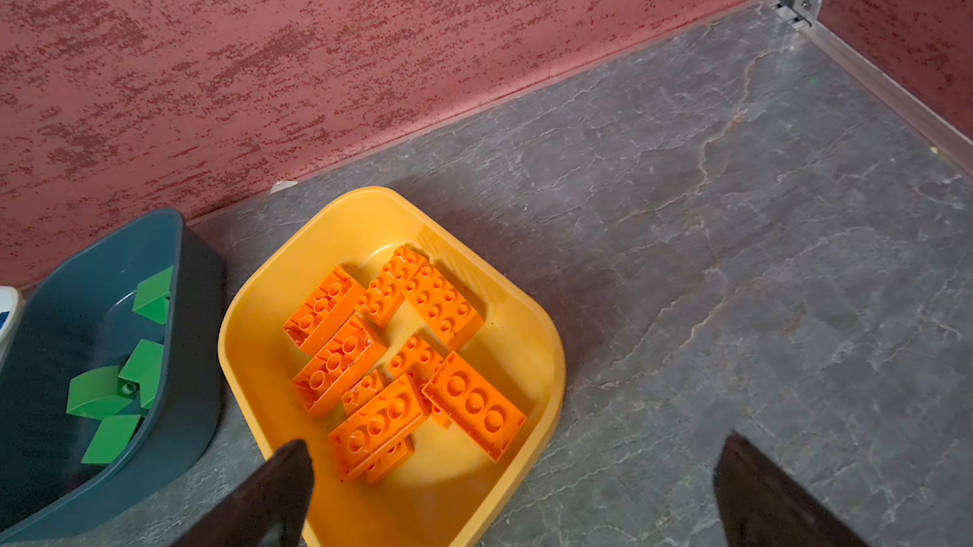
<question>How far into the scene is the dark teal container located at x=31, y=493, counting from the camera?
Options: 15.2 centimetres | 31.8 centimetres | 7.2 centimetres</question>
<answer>31.8 centimetres</answer>
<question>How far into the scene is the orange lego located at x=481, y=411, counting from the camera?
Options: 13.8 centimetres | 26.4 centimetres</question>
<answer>26.4 centimetres</answer>
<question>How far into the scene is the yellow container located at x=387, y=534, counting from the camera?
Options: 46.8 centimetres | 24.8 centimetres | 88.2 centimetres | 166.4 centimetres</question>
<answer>24.8 centimetres</answer>
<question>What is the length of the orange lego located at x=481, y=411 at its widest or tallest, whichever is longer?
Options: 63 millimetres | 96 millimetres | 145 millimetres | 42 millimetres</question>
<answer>63 millimetres</answer>
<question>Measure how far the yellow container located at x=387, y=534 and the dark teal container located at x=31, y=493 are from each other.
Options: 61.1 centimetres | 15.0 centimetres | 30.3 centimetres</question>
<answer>30.3 centimetres</answer>
